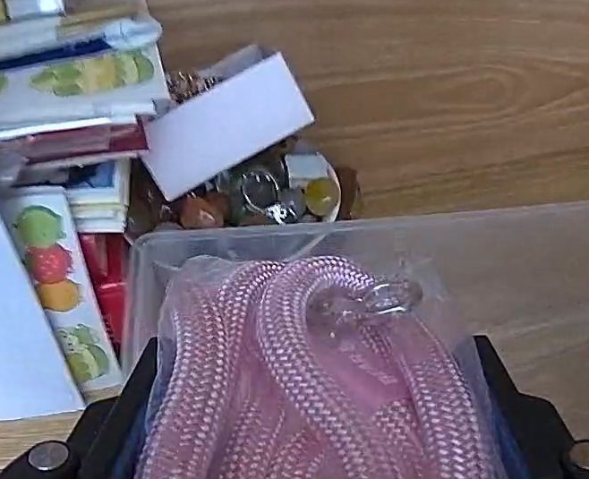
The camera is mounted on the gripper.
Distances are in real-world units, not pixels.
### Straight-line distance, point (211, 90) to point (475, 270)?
144 mm

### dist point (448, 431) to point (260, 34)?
231 mm

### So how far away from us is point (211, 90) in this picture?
212 mm

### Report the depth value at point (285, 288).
128 mm

